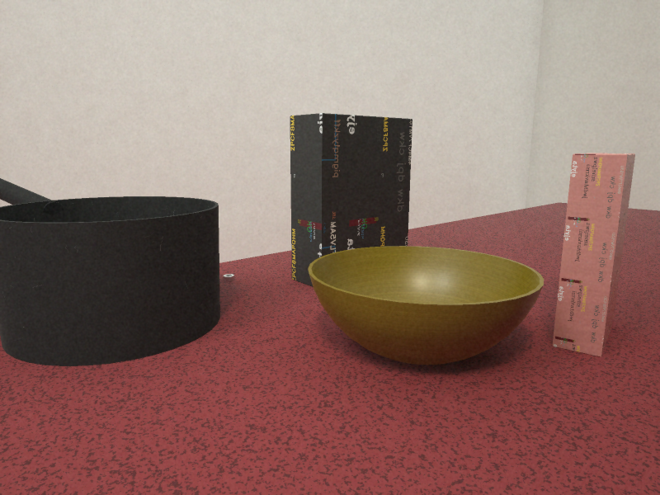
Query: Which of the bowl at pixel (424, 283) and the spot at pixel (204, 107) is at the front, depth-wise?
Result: The bowl at pixel (424, 283).
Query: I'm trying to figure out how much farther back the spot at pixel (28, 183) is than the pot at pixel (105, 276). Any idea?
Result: 83.6 in.
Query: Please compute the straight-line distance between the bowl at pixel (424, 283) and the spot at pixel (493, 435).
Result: 8.6 in.
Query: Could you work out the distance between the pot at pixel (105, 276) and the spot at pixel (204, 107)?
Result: 102.8 in.
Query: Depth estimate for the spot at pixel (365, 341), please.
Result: 14.5 in.
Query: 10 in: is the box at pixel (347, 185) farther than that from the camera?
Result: Yes.
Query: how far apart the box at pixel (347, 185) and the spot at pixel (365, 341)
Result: 10.2 in.
